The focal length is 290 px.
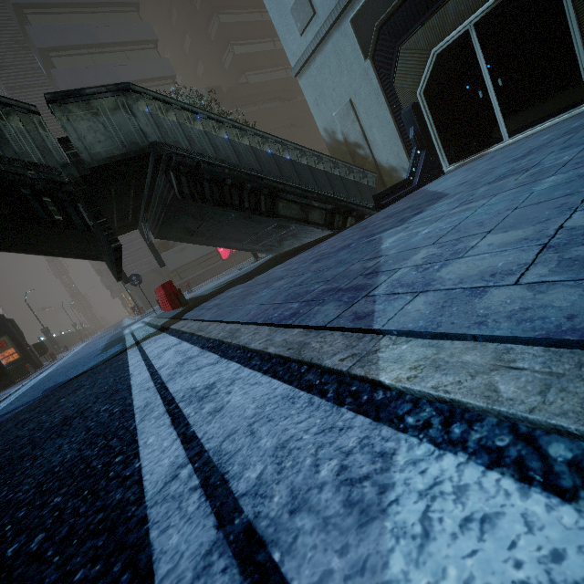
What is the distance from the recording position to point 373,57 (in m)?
9.45

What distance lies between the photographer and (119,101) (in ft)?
16.7

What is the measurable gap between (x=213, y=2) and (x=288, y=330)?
130ft

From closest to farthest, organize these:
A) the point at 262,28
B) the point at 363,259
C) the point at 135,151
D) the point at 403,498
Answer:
the point at 403,498 → the point at 363,259 → the point at 135,151 → the point at 262,28

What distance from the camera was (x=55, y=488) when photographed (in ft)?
4.95

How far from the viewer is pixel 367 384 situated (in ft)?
3.66

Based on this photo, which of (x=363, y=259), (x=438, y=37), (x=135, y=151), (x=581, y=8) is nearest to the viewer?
(x=363, y=259)

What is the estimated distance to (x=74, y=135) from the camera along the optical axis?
4.78 m

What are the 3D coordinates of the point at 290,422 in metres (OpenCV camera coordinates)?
(-0.01, 0.50, 1.11)

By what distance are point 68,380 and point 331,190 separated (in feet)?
22.9

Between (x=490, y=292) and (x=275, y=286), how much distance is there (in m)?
3.06

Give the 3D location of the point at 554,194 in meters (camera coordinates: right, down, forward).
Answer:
(1.79, -0.66, 1.99)

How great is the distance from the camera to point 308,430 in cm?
102

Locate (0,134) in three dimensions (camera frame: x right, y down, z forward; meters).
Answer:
(-4.29, -2.32, 4.30)

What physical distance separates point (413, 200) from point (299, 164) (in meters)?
2.76

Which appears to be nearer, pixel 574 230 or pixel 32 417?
pixel 574 230

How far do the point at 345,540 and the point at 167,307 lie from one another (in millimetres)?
10443

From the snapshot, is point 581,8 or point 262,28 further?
point 262,28

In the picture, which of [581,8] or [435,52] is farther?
[435,52]

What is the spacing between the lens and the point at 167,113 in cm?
551

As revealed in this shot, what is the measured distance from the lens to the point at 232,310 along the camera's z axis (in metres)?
3.82

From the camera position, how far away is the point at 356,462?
807mm

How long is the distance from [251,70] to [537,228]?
36.9 meters
